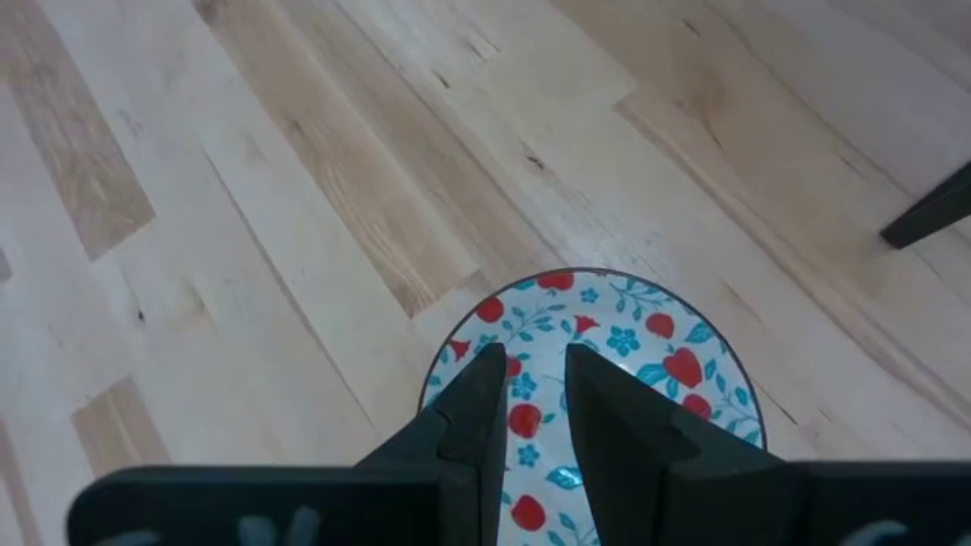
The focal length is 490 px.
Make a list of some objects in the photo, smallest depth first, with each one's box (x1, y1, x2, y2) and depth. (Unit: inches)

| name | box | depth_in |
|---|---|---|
| black plastic part | [881, 162, 971, 249] | 7.4 |
| floral plate | [422, 268, 765, 546] | 7.8 |

